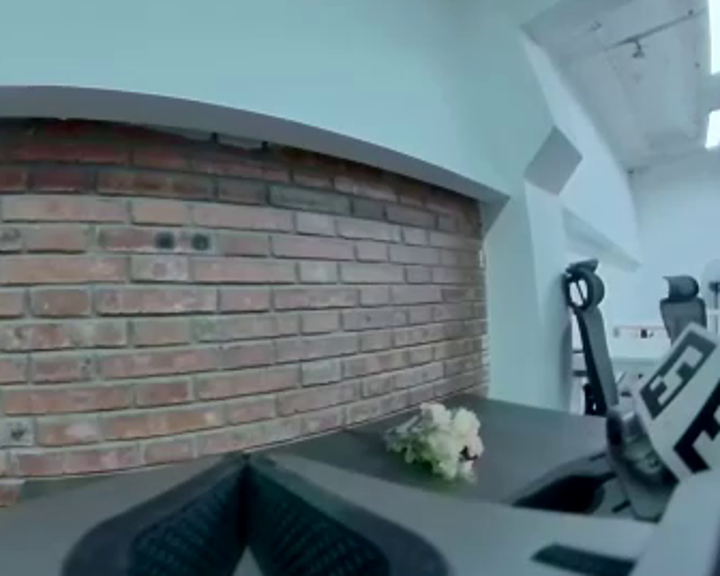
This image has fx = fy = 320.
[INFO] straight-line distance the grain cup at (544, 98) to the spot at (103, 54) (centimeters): no grain cup in this image
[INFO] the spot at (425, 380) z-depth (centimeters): 98
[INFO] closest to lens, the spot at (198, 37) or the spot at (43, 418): spot at (43, 418)
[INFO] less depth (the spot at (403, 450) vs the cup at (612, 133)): not visible
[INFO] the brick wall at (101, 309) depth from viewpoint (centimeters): 44
